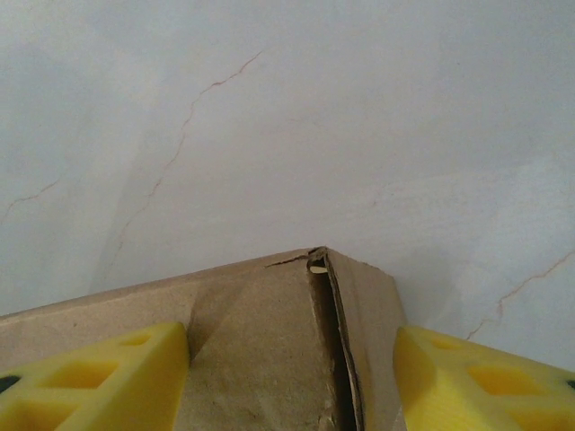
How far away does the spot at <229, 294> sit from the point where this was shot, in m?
0.099 m
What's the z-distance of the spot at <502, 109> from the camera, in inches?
8.4 in
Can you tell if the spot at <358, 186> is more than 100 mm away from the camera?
yes
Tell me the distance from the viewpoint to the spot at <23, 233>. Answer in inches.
13.8 in
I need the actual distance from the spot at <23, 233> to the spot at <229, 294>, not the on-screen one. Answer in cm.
35.3 cm
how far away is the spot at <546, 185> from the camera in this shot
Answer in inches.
7.9 in
